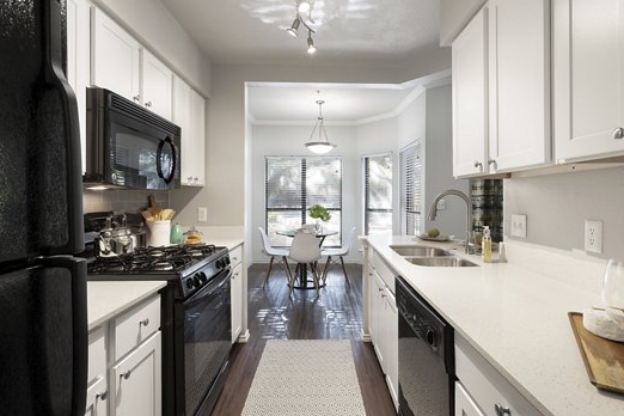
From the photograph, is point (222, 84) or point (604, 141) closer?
point (604, 141)

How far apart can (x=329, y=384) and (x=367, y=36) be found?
2642 mm

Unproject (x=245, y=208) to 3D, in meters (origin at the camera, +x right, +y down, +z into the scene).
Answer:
(-0.62, 0.00, 3.44)

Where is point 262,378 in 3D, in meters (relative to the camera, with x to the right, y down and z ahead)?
(-0.35, 1.21, 2.61)

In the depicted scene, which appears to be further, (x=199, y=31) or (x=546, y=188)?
(x=199, y=31)

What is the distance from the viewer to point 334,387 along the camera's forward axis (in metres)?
2.45

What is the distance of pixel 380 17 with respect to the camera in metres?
2.61

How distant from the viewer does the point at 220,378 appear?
7.79ft

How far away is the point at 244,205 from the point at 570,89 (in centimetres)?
272

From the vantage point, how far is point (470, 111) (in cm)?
186

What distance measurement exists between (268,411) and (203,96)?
2.60m

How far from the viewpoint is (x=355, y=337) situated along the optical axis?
3.29m

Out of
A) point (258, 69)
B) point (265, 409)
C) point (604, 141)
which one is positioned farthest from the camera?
point (258, 69)

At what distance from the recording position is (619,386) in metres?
0.68

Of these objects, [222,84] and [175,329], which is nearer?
[175,329]

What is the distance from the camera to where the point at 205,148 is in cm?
337

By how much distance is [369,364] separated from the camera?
276cm

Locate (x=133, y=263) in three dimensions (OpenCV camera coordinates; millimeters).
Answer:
(-907, 282, 1880)

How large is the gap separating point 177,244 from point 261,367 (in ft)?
3.70

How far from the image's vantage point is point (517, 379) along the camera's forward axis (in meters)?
0.74

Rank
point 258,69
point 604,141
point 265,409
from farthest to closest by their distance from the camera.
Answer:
point 258,69, point 265,409, point 604,141

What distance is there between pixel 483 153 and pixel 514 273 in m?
0.59

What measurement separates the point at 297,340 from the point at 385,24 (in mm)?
2719
